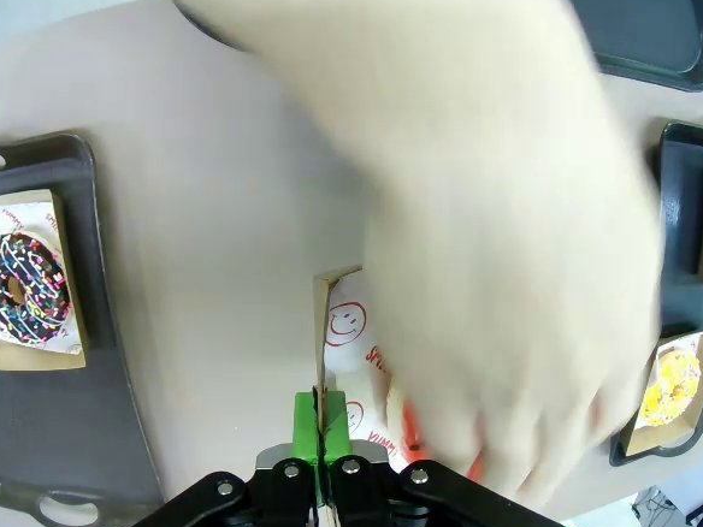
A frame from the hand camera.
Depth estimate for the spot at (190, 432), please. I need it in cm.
36.6 cm

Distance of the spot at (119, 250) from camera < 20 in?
Yes

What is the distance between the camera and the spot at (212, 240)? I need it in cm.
33.0 cm

